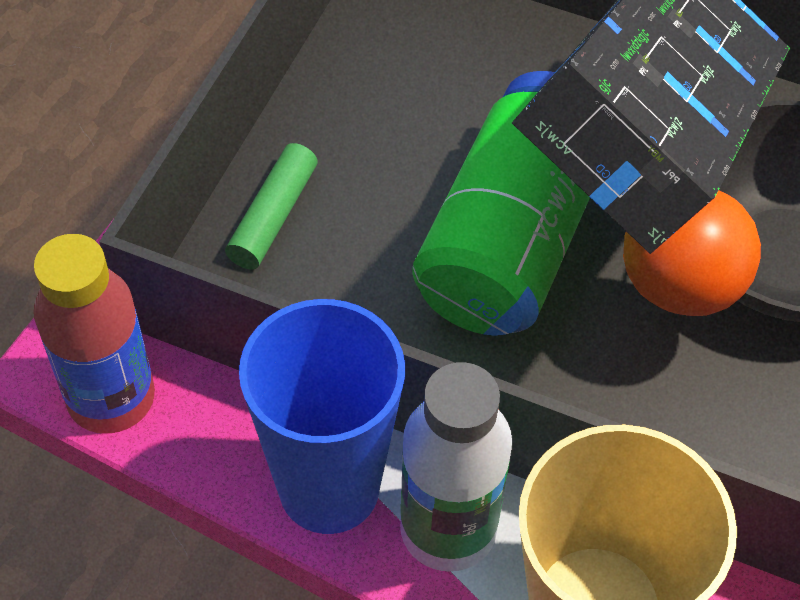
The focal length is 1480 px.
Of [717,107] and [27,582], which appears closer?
[717,107]

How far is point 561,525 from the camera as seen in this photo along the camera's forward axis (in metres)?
0.66

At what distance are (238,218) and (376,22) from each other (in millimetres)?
160

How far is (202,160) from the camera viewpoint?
2.515 ft

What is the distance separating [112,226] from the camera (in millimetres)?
696

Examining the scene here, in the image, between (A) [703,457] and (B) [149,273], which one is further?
(B) [149,273]

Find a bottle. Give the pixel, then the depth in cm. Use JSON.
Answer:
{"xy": [91, 336], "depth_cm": 65.0}

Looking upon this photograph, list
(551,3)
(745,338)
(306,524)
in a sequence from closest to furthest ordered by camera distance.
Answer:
1. (306,524)
2. (745,338)
3. (551,3)

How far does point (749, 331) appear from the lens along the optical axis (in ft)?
2.48

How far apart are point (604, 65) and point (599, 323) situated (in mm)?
180

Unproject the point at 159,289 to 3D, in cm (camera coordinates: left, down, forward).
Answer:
(11.5, -0.5, 70.5)

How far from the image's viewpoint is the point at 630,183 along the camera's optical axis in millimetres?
613

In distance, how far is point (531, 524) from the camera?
0.62 meters

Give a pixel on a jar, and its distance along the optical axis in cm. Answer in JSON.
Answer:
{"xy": [500, 226], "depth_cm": 70.6}

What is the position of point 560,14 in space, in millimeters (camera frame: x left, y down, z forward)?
(-95, -168, 871)

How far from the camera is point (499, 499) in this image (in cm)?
64.4

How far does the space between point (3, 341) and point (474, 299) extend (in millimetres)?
860

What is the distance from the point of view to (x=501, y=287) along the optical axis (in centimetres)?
70.2

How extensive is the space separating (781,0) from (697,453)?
29.3 cm
